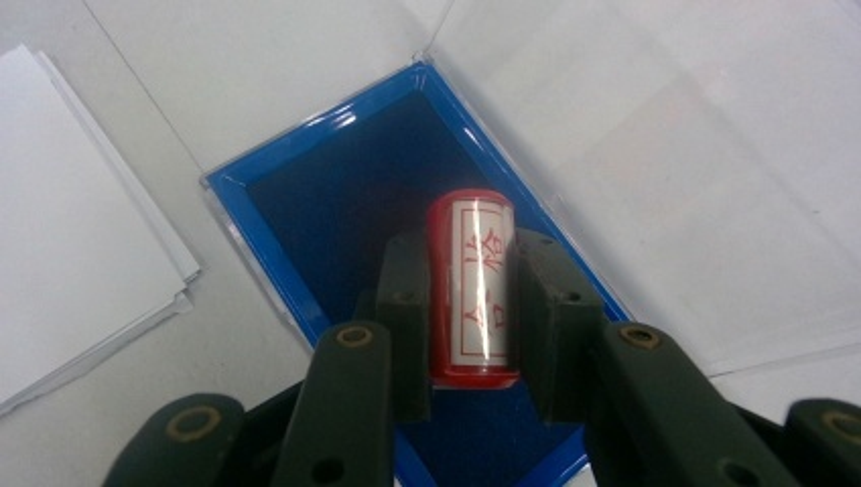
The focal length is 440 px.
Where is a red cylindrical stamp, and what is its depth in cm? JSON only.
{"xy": [470, 216], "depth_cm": 9.5}
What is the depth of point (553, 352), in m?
0.07
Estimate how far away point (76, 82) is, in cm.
15.4
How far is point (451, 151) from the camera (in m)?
0.14
